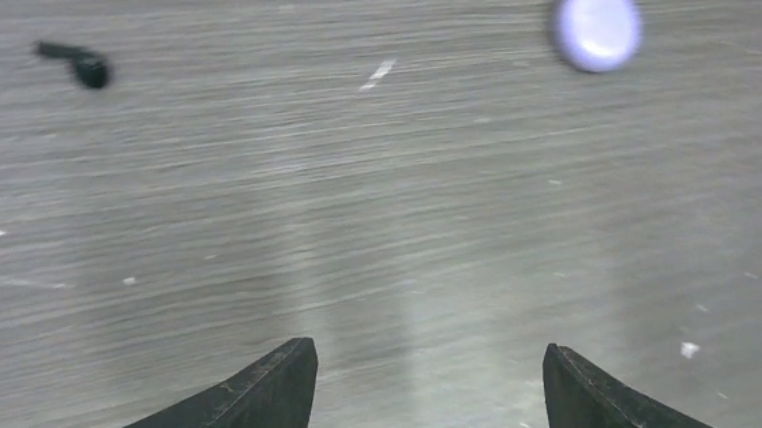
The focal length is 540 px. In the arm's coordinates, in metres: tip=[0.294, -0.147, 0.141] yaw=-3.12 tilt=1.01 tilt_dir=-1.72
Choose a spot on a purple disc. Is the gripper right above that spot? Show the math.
Purple disc: pixel (596, 23)
Spot straight below the gripper: (363, 350)
Error right in the image ≈ 0.122 m
Error up in the image ≈ 0.181 m
Image right, in the arm's axes = (cos(yaw), sin(yaw)) = (cos(-3.12), sin(-3.12)) = (-1.000, -0.022)
Image up, in the arm's axes = (-sin(yaw), cos(yaw)) = (0.022, -1.000)
Move = error right × image right + error up × image up = 0.122 × (-1.000, -0.022) + 0.181 × (0.022, -1.000) = (-0.118, -0.184) m
New position = tip + move = (0.294, -0.147) + (-0.118, -0.184) = (0.176, -0.331) m
Distance to move = √((-0.118)² + (-0.184)²) = 0.219 m
Lined up (within 0.02 m)? 0.219 ≥ 0.02, so no
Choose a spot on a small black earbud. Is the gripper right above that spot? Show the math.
Small black earbud: pixel (90, 67)
Spot straight below the gripper: (363, 350)
Error right in the image ≈ -0.129 m
Error up in the image ≈ 0.127 m
Image right, in the arm's axes = (cos(yaw), sin(yaw)) = (cos(-3.12), sin(-3.12)) = (-1.000, -0.022)
Image up, in the arm's axes = (-sin(yaw), cos(yaw)) = (0.022, -1.000)
Move = error right × image right + error up × image up = -0.129 × (-1.000, -0.022) + 0.127 × (0.022, -1.000) = (0.132, -0.124) m
New position = tip + move = (0.294, -0.147) + (0.132, -0.124) = (0.426, -0.271) m
Distance to move = √(0.132² + (-0.124)²) = 0.181 m
Lined up (within 0.02 m)? 0.181 ≥ 0.02, so no
